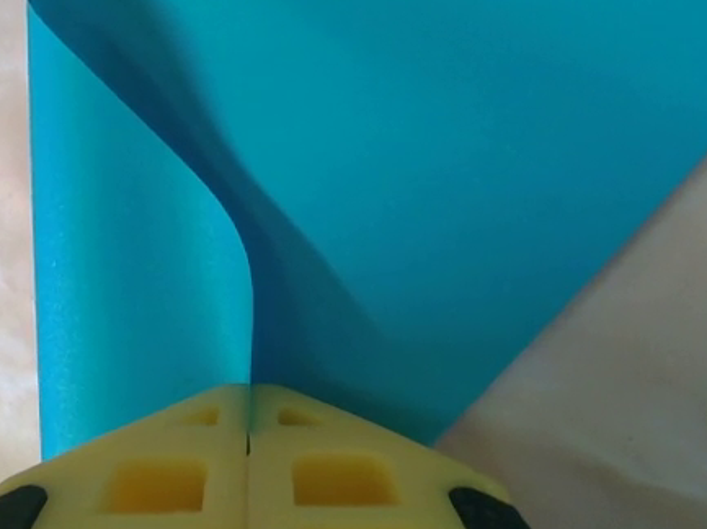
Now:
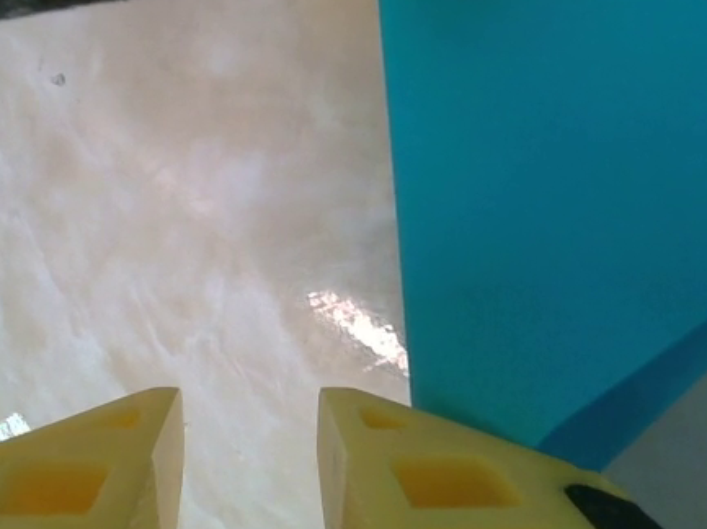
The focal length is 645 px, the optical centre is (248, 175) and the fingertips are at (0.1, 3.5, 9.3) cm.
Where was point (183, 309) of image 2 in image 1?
out of view
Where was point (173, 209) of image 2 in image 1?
out of view
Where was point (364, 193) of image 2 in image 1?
[19, 356]
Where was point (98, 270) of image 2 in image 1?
out of view
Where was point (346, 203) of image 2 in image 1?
[5, 362]
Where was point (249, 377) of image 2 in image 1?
out of view
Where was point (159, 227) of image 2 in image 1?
out of view
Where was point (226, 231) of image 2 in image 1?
out of view
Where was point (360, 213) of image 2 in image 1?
[14, 374]
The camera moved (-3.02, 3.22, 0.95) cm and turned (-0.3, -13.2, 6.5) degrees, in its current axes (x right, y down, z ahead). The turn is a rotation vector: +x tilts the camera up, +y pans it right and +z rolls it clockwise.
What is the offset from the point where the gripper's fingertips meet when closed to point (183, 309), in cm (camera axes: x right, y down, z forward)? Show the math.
Match in image 1: out of view, so can't triangulate
Depth by eye ≈ 14.3 cm
Right of the camera = (x − centre x) × depth / focal length = (183 − 248) × 14.3 / 645 = -1.4 cm
Down from the camera = (y − centre y) × depth / focal length = (309 − 175) × 14.3 / 645 = 3.0 cm
From the fingertips = (right, down, depth) − fingertips = (-1.4, 3.0, 14.3) − (0.1, 3.5, 9.3) = (-1.5, -0.5, 5.0) cm
Between the fingers? no
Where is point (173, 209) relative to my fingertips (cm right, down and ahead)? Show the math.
Match in image 1: out of view, so can't triangulate
Depth by eye ≈ 14.4 cm
Right of the camera = (x − centre x) × depth / focal length = (173 − 248) × 14.4 / 645 = -1.7 cm
Down from the camera = (y − centre y) × depth / focal length = (209 − 175) × 14.4 / 645 = 0.8 cm
From the fingertips = (right, down, depth) − fingertips = (-1.7, 0.8, 14.4) − (0.1, 3.5, 9.3) = (-1.8, -2.7, 5.1) cm
Between the fingers? no
